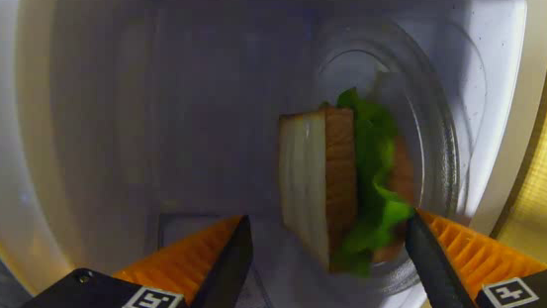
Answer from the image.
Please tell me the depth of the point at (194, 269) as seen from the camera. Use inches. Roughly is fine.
4 in
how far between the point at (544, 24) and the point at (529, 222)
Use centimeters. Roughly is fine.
14 cm
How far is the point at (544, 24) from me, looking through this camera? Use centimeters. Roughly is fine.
9 cm
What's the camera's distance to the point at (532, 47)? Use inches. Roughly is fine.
4 in
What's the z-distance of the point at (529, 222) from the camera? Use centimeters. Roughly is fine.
15 cm
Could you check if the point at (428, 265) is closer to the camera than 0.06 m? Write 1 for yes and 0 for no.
0
